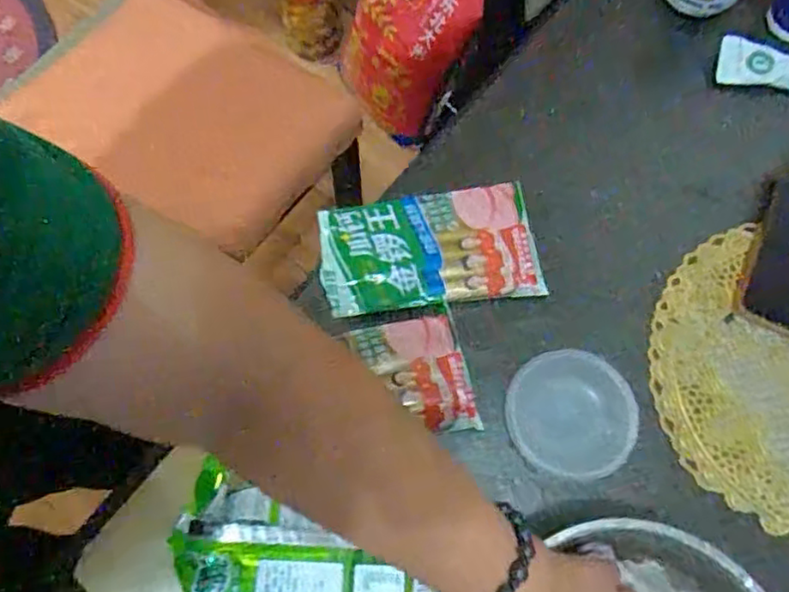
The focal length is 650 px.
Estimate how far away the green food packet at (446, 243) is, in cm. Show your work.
Edge pixels: (319, 267), (535, 241)
Physical size ≈ 18.9 cm
Size in the image = √((535 - 319)² + (267 - 241)²) = 218 px
Distance = focal length × physical size / size in the image = 650 × 18.9 / 218 = 56.4 cm
